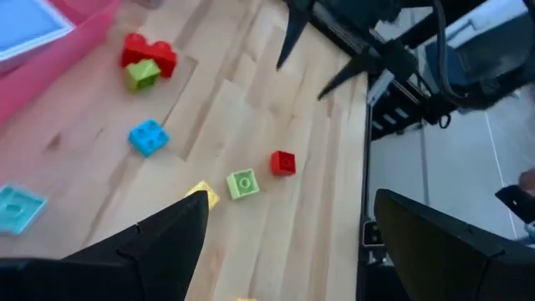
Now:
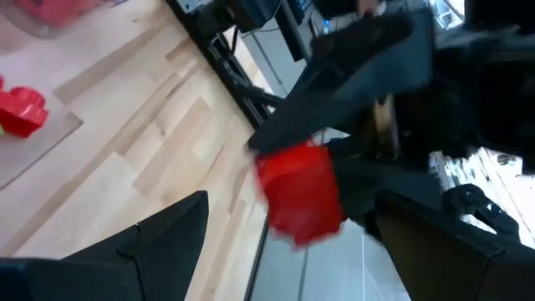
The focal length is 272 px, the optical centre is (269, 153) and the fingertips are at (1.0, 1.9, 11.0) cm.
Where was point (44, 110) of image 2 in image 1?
[174, 52]
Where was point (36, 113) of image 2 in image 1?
[171, 54]
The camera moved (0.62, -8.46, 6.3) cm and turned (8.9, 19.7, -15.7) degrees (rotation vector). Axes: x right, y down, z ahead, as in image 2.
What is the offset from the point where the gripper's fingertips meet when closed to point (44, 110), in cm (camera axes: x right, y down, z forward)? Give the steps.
Match in image 1: (174, 52)
Lens distortion: small
Without the rotation = (174, 52) rotated by (-8.9, -19.7, 15.7) degrees = (93, 46)
Parallax in y = 46 - 110 = -64 px
Pixels from centre = 46 - 153 = -107 px
Depth = (focal length * move down - pixels from centre * move ahead) / parallax = (272 * (-8.46) - (-107) * 6.3) / (-64) = (-2301.12 - (-674.1)) / (-64) = -1627.02 / (-64) = 25.4 cm
Right of the camera ≈ -21.3 cm
Down from the camera ≈ -4.0 cm
From the fingertips = (right, down, depth) - fingertips = (-21.3, -4.0, 25.4) - (1.0, 1.9, 11.0) = (-22.3, -5.9, 14.4) cm
Between the fingers? no
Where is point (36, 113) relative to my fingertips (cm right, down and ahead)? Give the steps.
Match in image 1: (171, 54)
Lens distortion: small
Without the rotation = (171, 54) rotated by (-8.9, -19.7, 15.7) degrees = (88, 47)
Parallax in y = 47 - 113 = -66 px
Pixels from centre = 47 - 153 = -106 px
Depth = (focal length * move down - pixels from centre * move ahead) / parallax = (272 * (-8.46) - (-106) * 6.3) / (-66) = (-2301.12 - (-667.8)) / (-66) = -1633.32 / (-66) = 24.7 cm
Right of the camera ≈ -21.5 cm
Down from the camera ≈ -3.7 cm
From the fingertips = (right, down, depth) - fingertips = (-21.5, -3.7, 24.7) - (1.0, 1.9, 11.0) = (-22.5, -5.6, 13.7) cm
Between the fingers? no
